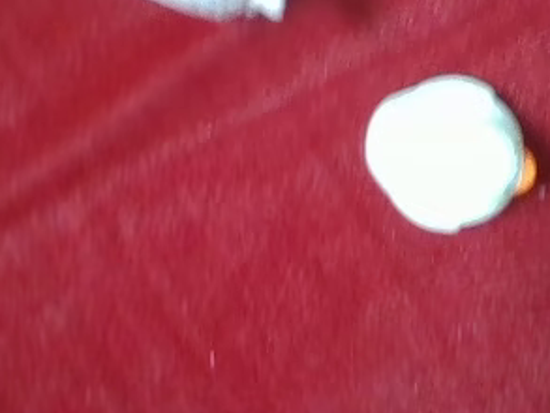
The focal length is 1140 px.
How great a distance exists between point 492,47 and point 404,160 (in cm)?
5.6

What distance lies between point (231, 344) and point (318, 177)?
0.210 ft

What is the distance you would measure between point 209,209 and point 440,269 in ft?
0.27

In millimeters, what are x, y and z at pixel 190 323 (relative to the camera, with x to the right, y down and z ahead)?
(-29, 40, 398)

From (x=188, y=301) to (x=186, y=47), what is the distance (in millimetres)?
88

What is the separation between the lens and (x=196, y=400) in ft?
1.31

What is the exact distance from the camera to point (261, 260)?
394 millimetres

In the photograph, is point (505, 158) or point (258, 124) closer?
point (505, 158)

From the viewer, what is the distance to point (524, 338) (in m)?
0.38

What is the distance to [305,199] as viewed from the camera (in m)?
0.39

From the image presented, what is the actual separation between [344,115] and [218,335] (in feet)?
0.28

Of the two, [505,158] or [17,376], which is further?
[17,376]

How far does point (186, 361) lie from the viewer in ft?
1.31

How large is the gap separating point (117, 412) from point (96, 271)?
0.05m

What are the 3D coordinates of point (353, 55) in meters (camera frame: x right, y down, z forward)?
(0.027, -0.052, 0.388)

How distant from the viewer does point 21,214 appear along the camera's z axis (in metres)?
0.41

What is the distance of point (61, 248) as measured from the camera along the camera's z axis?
40.4cm

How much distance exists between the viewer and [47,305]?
40.5cm

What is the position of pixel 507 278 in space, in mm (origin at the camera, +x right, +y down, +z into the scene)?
(77, 24, 383)

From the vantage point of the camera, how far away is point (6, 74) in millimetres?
406
